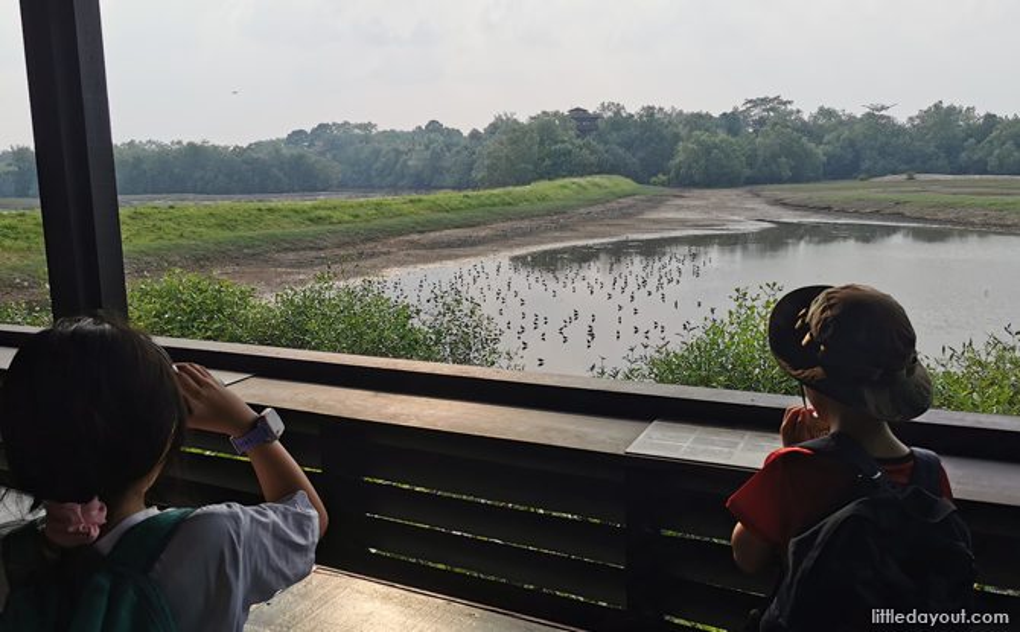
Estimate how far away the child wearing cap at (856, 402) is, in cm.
101.1
